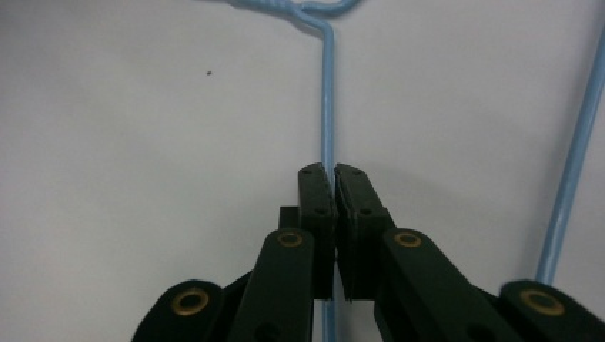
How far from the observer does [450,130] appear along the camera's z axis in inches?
4.59

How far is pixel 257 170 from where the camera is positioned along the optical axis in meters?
0.12

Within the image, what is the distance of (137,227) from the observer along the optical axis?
125 mm

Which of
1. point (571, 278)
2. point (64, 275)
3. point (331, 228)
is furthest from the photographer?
point (64, 275)

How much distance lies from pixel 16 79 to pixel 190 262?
0.14m

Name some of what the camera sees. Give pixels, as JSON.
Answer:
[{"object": "wire", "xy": [328, 93]}]

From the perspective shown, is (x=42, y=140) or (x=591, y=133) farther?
(x=42, y=140)

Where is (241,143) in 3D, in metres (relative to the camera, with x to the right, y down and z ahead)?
(-0.025, -0.011, 0.128)

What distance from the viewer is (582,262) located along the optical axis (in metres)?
0.10

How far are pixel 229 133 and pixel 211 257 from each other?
5.0cm

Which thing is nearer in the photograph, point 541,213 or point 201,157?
point 541,213

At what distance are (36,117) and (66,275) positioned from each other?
7.9cm

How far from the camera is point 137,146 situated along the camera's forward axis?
135 mm

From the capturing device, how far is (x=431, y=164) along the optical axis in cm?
11.4

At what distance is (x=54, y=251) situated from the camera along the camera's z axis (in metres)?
0.13

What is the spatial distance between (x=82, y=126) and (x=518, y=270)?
18.5 centimetres

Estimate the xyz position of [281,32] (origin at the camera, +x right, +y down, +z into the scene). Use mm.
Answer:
(-9, -63, 140)

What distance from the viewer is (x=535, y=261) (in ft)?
0.33
